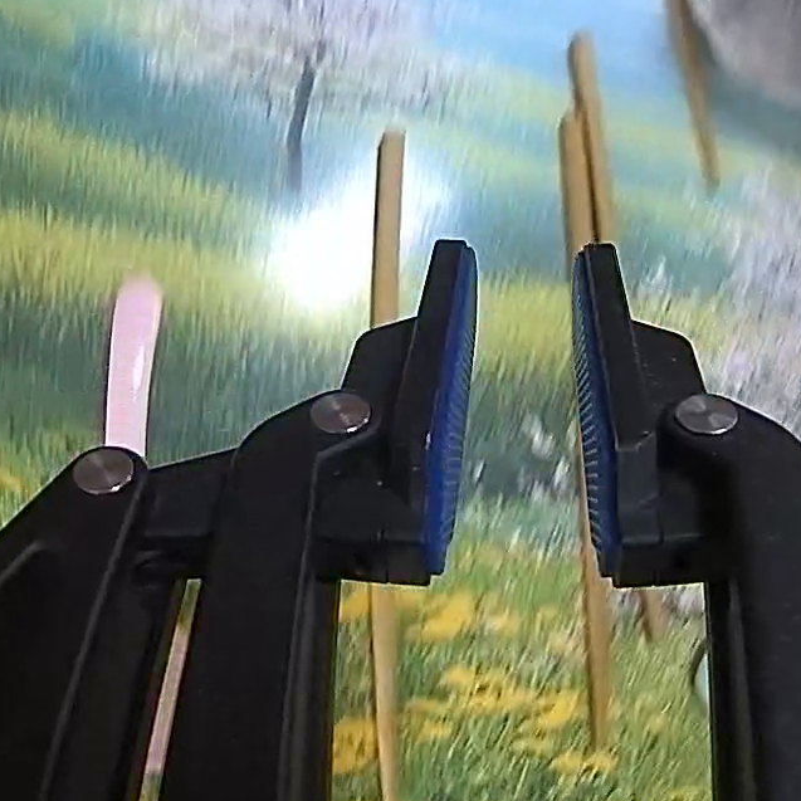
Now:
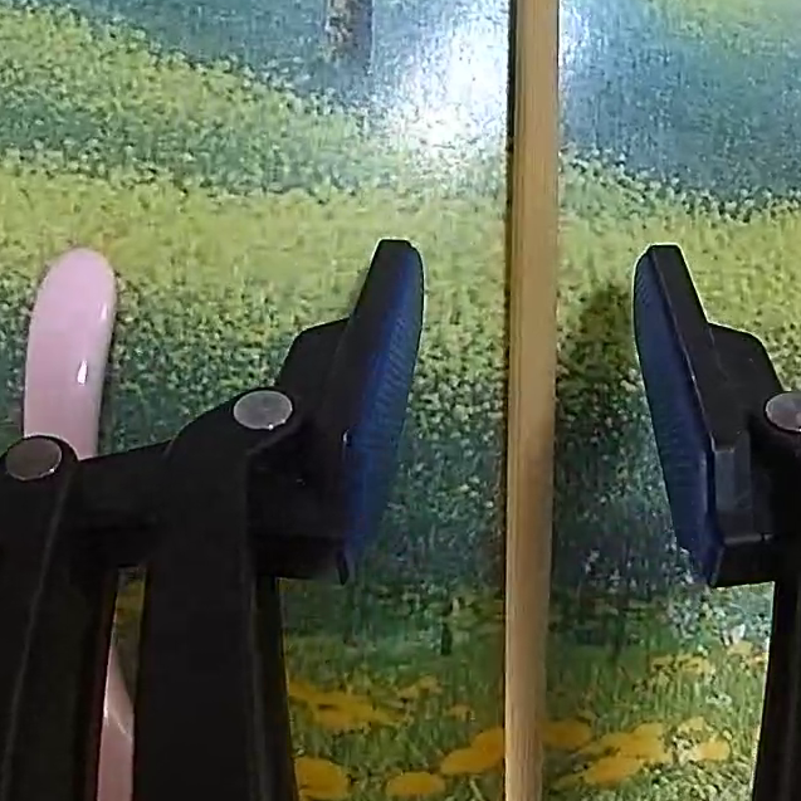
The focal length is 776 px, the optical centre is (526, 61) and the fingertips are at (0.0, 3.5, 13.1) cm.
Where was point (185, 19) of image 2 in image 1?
[200, 159]
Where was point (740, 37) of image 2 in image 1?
[511, 186]
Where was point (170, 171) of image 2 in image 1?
[190, 245]
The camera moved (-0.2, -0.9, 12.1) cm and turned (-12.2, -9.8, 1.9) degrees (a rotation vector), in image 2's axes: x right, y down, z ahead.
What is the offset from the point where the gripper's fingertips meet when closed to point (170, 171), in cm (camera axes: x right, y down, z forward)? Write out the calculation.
In image 1: (190, 245)
Lens distortion: too large to triangulate
Depth ≈ 12.3 cm
Right of the camera ≈ -6.1 cm
Down from the camera ≈ 1.9 cm
From the fingertips = (right, down, depth) - fingertips = (-6.1, 1.9, 12.3) - (0.0, 3.5, 13.1) = (-6.1, -1.6, -0.8) cm
Between the fingers? no
